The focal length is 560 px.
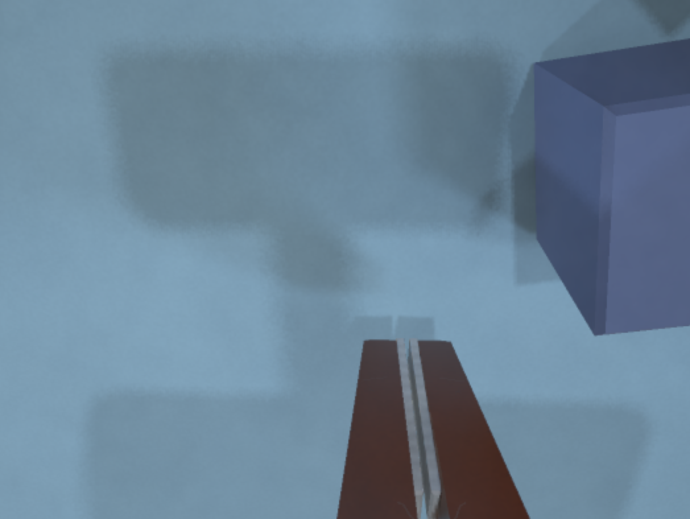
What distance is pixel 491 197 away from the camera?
9.6cm

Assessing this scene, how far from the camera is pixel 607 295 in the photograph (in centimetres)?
6.9

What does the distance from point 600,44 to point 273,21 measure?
0.05 m

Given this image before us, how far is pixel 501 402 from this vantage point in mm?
118

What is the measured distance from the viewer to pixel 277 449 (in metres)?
0.13

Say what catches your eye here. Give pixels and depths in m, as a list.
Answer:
- block [658,181]: 0.062 m

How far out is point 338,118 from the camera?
0.09 meters

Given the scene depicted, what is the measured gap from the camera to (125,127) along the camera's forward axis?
0.304 feet

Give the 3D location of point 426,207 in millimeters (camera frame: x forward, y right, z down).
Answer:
(97, 14, -9)

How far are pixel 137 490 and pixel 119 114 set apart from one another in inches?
3.57

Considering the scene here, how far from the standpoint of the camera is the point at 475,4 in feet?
0.27

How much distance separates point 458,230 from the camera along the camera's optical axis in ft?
0.33

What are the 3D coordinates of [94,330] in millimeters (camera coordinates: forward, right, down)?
(113, -50, 14)

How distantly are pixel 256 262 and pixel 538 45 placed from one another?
0.197ft
